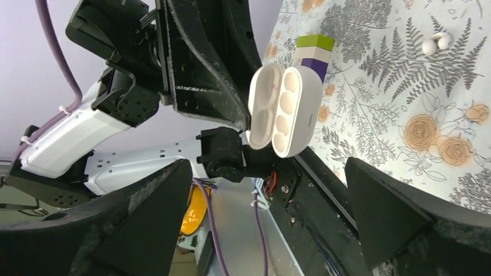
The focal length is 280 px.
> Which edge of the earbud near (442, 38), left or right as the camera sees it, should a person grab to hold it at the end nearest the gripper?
left
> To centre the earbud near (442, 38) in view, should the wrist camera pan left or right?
right
